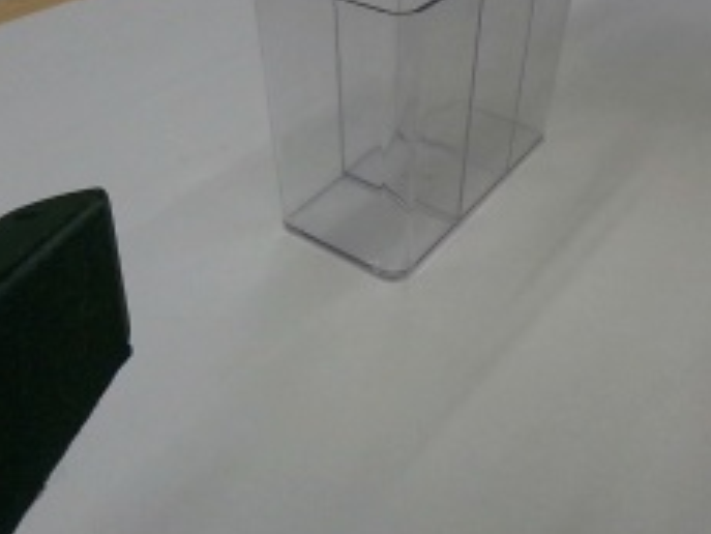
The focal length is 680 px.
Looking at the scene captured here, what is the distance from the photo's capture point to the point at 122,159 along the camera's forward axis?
0.318 m

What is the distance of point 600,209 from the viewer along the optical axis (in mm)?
279

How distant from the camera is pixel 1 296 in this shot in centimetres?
6.9

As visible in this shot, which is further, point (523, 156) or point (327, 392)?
point (523, 156)

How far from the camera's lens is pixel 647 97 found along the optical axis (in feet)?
1.135

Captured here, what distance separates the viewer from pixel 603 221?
274mm

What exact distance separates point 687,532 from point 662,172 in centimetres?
17.4

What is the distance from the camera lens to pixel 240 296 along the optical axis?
0.250 metres

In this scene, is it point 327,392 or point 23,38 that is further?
point 23,38

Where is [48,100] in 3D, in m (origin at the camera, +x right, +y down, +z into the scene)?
(-0.160, -0.087, 0.359)

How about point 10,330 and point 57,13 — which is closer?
point 10,330

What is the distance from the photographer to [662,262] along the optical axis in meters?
0.255

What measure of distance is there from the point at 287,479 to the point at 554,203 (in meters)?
0.162

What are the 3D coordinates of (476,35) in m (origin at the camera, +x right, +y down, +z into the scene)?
(0.040, -0.077, 0.219)

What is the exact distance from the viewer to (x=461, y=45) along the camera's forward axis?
214 mm

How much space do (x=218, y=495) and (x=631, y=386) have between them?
131 millimetres

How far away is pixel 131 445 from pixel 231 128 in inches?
7.00

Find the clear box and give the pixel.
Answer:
[414, 72]
